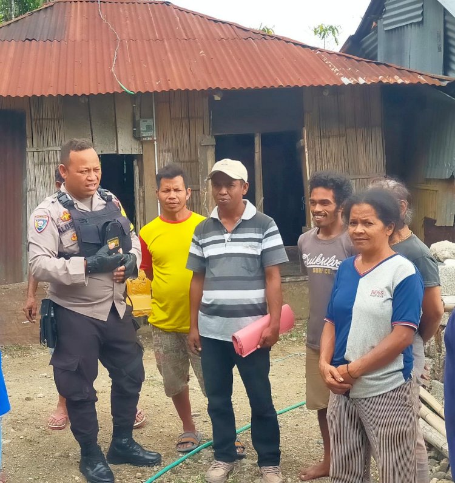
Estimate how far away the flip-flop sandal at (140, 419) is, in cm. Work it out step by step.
Endpoints: (140, 409), (136, 429)
True size ~ 15.0 cm
Size in the image = sqrt((140 - 136)**2 + (429 - 409)**2) = 20 px
Focal length ~ 590 px
Depth = focal length * true size / size in the image = 590 * 15.0 / 20 = 442.5 cm
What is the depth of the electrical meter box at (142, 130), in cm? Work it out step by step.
Endpoints: (143, 118), (143, 140)
True size ~ 27.0 cm
Size in the image = 140 - 118 = 22 px
Depth = focal length * true size / size in the image = 590 * 27.0 / 22 = 724.1 cm
